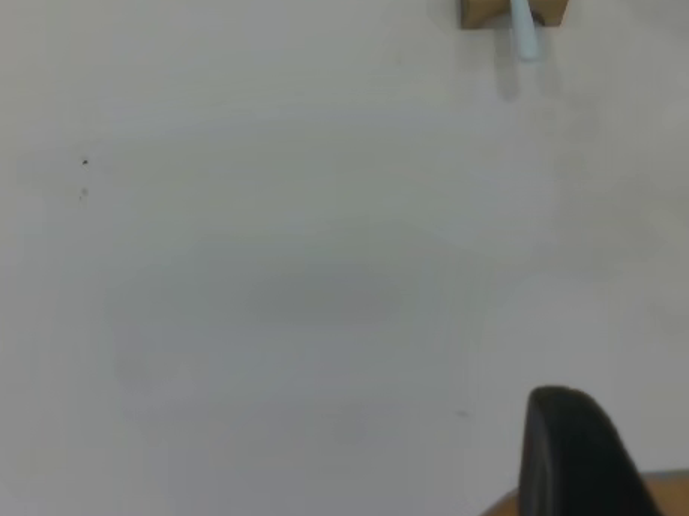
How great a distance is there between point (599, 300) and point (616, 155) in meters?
0.093

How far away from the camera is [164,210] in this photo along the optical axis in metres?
0.528

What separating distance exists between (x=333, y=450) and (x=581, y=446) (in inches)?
14.56

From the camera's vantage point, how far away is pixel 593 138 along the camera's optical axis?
0.544 meters

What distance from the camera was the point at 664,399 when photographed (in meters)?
0.477

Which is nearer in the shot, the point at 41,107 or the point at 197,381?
the point at 197,381

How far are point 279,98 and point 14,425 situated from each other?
24.2 centimetres

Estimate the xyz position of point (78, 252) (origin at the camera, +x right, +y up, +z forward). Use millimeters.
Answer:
(-150, 3, 517)

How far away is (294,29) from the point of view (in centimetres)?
58.2

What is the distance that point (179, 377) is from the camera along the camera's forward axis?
485mm

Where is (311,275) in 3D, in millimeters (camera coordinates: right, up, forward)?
(-18, -10, 509)

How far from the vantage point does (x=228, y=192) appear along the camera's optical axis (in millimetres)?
532

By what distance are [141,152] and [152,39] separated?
3.30 inches

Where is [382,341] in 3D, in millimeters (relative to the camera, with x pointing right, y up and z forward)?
(20, -45, 492)

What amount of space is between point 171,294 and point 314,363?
0.089 m

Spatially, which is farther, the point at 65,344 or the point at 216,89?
the point at 216,89

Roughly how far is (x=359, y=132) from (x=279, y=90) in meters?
0.058

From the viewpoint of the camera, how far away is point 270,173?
53.7 cm

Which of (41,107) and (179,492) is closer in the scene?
(179,492)

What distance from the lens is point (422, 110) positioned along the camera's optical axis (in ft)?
1.820

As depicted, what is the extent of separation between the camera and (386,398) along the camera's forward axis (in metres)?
0.479
